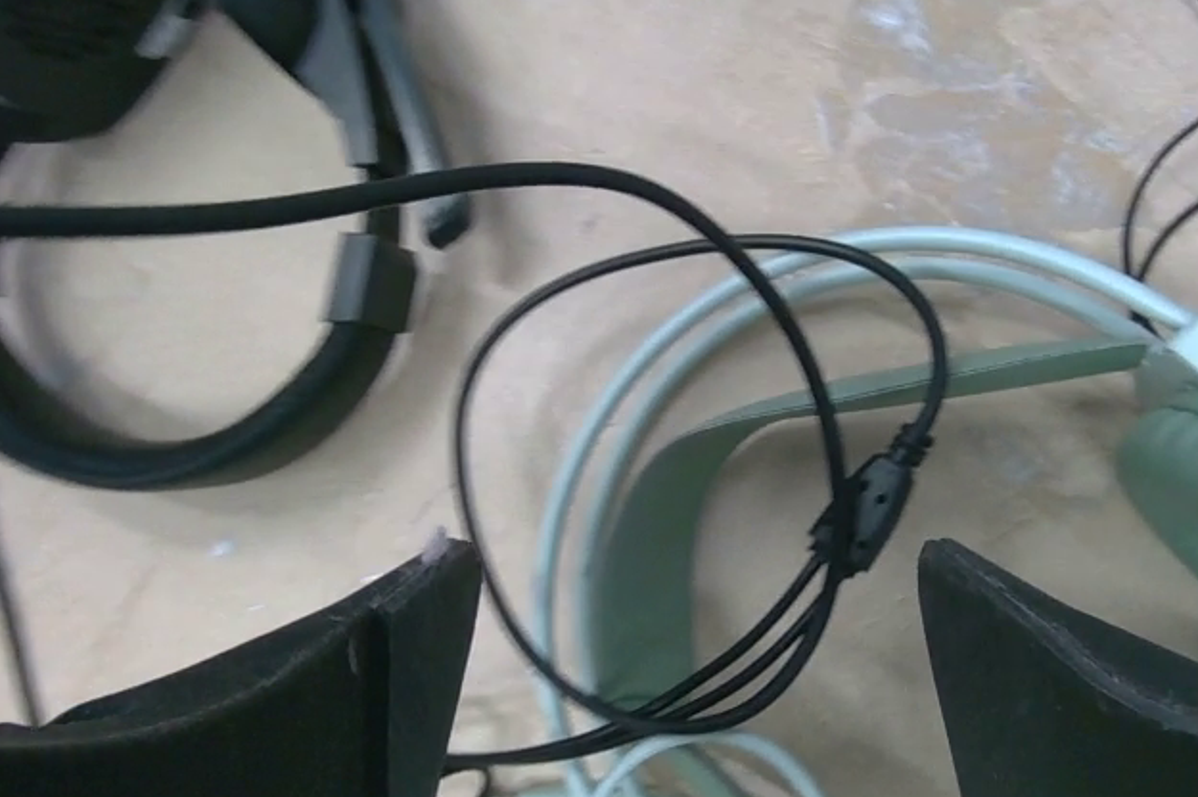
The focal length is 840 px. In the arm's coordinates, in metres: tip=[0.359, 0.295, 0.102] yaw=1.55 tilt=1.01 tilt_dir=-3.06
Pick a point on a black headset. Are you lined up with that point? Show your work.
Black headset: at (71, 56)
Where the gripper would land if lowered straight down: (749, 557)
Gap right in the picture ~ -0.201 m
Gap up in the picture ~ 0.151 m
Picture right, in the arm's axes = (cos(yaw), sin(yaw)) = (cos(1.55), sin(1.55)) = (0.021, 1.000)
Picture up, in the arm's axes = (-sin(yaw), cos(yaw)) = (-1.000, 0.021)
Move = gap right * picture right + gap up * picture up = -0.201 * (0.021, 1.000) + 0.151 * (-1.000, 0.021) = (-0.155, -0.198) m
New position = tip + move = (0.359, 0.295) + (-0.155, -0.198) = (0.204, 0.097) m
Distance to move = sqrt((-0.155)**2 + (-0.198)**2) = 0.251 m
Lined up (within 0.02 m)? 0.251 >= 0.02, so no
